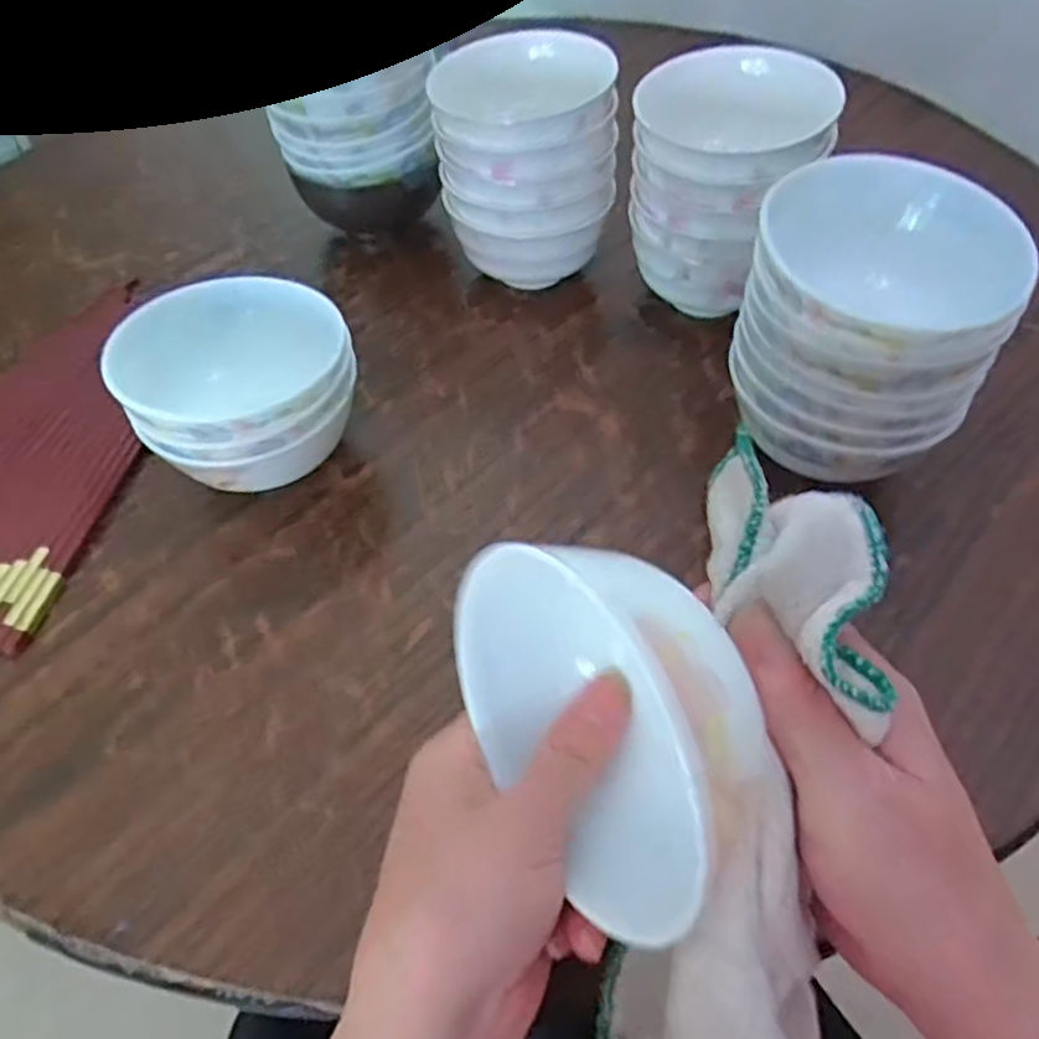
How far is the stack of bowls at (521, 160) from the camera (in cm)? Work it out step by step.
Endpoints: (521, 30), (521, 291)
Actual size ≈ 15.9 cm
Size in the image = 291 - 30 = 261 px
Focal length ≈ 800 px
Depth = focal length × actual size / size in the image = 800 × 15.9 / 261 = 48.7 cm
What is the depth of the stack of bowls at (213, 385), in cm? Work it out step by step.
Endpoints: (101, 380), (357, 380)
Actual size ≈ 13.0 cm
Size in the image = 357 - 101 = 256 px
Depth = focal length × actual size / size in the image = 800 × 13.0 / 256 = 40.6 cm
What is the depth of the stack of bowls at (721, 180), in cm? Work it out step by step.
Endpoints: (726, 45), (726, 316)
Actual size ≈ 15.8 cm
Size in the image = 316 - 45 = 271 px
Depth = focal length × actual size / size in the image = 800 × 15.8 / 271 = 46.6 cm
